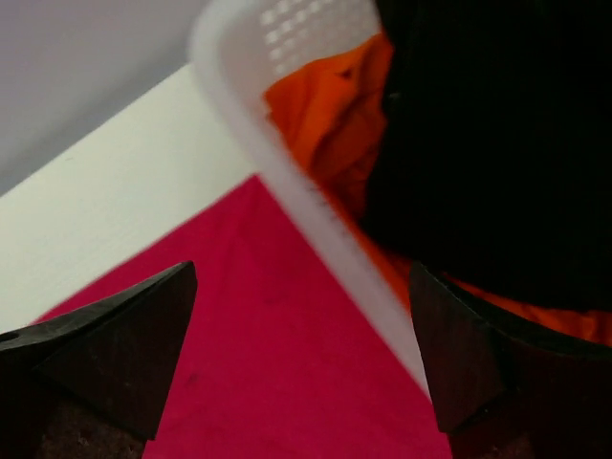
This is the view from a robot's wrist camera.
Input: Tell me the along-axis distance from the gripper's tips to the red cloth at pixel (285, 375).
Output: roughly 1.1 centimeters
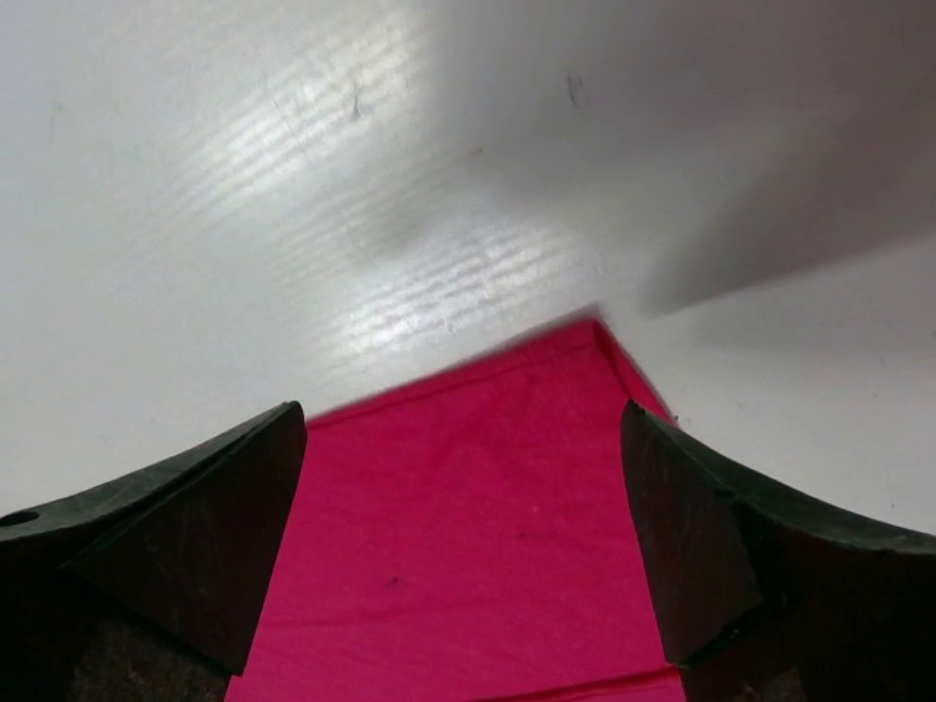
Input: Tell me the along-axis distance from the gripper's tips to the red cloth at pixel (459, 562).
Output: roughly 0.9 centimeters
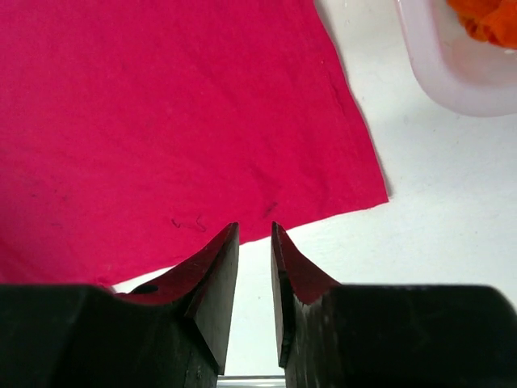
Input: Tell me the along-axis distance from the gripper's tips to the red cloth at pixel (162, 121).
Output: roughly 17.5 centimeters
